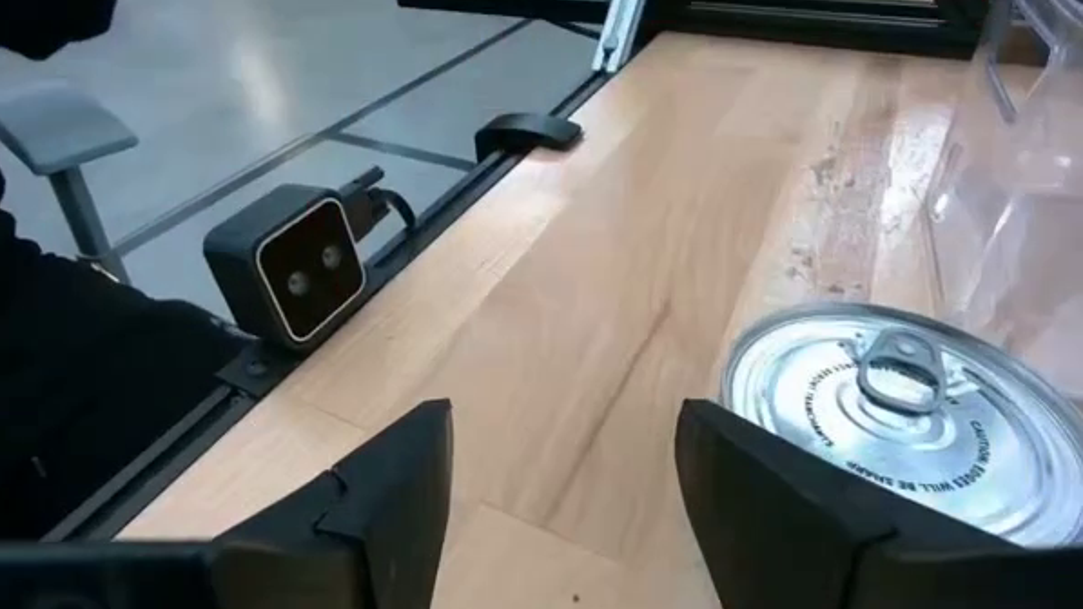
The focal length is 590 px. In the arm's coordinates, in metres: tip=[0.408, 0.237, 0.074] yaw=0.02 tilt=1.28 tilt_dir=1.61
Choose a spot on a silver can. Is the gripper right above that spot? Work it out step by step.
Silver can: at (911, 417)
Spot straight below the gripper: (561, 605)
Gap right in the picture: about 0.093 m
Gap up in the picture: about 0.028 m
Picture right, in the arm's axes = (cos(yaw), sin(yaw)) = (cos(0.02), sin(0.02)) = (1.000, 0.020)
Picture up, in the arm's axes = (-sin(yaw), cos(yaw)) = (-0.020, 1.000)
Move = gap right * picture right + gap up * picture up = 0.093 * (1.000, 0.020) + 0.028 * (-0.020, 1.000) = (0.092, 0.030) m
Target = tip + move = (0.408, 0.237) + (0.092, 0.030) = (0.500, 0.267) m
Length of the move = sqrt(0.092^2 + 0.030^2) = 0.097 m
Lined up (within 0.02 m)? 0.097 >= 0.02, so no
